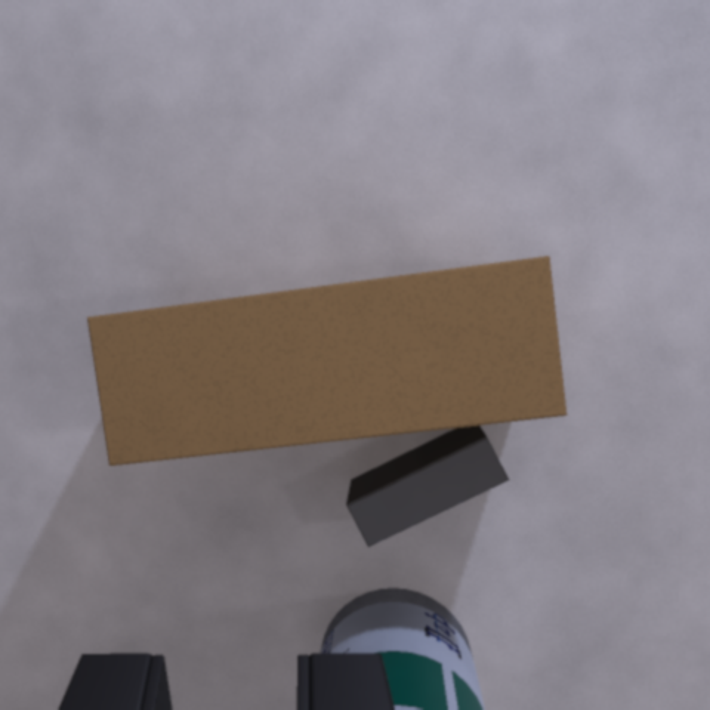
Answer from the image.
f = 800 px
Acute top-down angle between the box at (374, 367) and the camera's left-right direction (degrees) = 7
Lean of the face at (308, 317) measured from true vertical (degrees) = 90
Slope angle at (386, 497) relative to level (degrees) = 1
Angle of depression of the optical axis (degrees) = 85
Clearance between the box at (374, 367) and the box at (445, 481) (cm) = 1.1
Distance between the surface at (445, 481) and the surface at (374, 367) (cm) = 6.4
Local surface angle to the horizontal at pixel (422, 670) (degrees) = 90
